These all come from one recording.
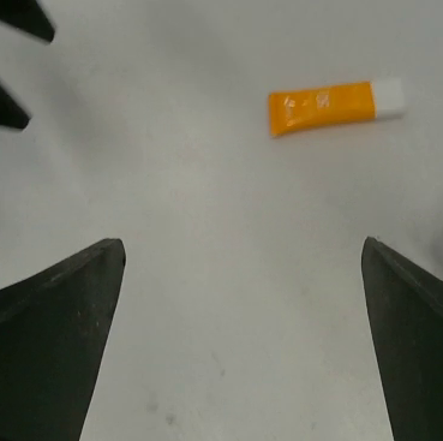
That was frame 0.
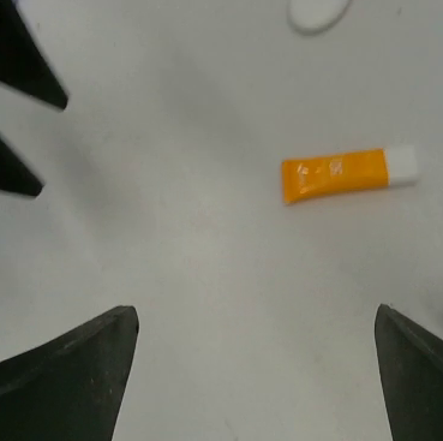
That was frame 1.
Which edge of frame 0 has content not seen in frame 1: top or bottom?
Bottom.
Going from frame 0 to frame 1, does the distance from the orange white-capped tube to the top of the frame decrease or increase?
Increase.
